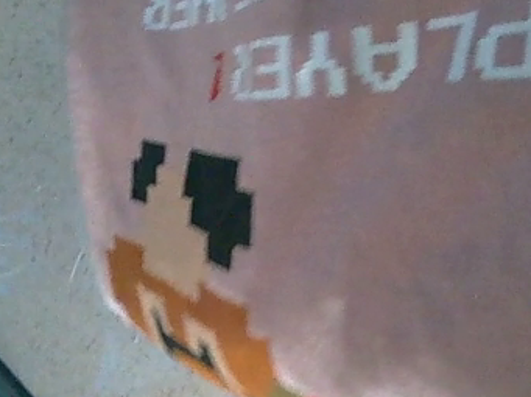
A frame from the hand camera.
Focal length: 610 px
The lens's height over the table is 15.0 cm.
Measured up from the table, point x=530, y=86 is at 5.0 cm.
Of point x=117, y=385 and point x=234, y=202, point x=234, y=202 is higher.
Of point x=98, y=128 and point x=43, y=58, point x=98, y=128 is higher.
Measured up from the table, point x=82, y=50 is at 4.2 cm.
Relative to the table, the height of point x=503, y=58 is 4.9 cm.
